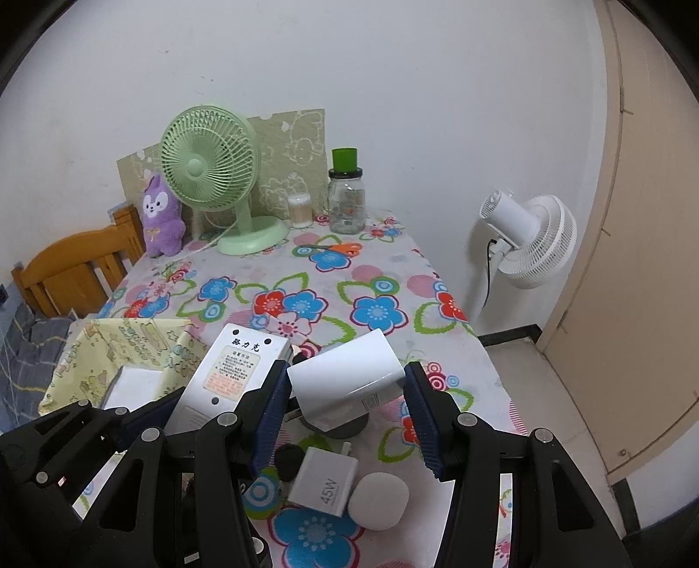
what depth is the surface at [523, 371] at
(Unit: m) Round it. That's 1.08 m.
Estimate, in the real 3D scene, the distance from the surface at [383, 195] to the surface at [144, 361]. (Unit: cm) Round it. roughly 66 cm
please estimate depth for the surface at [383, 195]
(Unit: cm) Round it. 68 cm from the camera.
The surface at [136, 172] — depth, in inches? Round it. That's 20 in.
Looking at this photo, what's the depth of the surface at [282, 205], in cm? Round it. It's roughly 66 cm from the lens.
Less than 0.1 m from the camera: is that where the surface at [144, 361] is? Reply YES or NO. NO.
